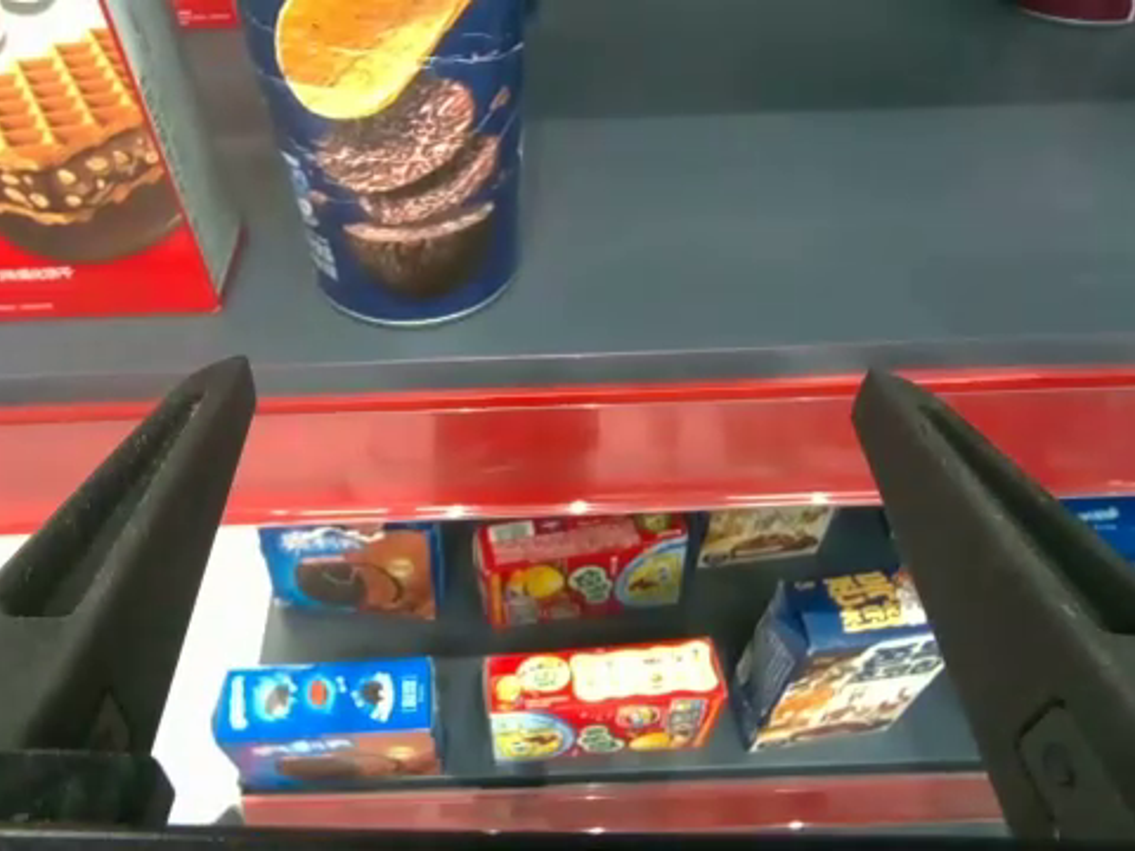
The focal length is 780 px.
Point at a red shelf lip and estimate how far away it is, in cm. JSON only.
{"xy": [516, 438], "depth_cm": 22.0}
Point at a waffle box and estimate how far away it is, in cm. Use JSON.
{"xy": [17, 143], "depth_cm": 19.7}
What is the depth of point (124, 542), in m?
0.086
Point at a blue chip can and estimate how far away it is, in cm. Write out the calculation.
Location: (410, 164)
Endpoints: (284, 163), (519, 163)
Apparent span = 519 - 284 = 235 px
Real span ~ 6.3 cm
Distance from the camera = focal length * real span / apparent span = 780 * 6.3 / 235 = 20.9 cm
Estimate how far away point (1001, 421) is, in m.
0.222
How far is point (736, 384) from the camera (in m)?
0.224
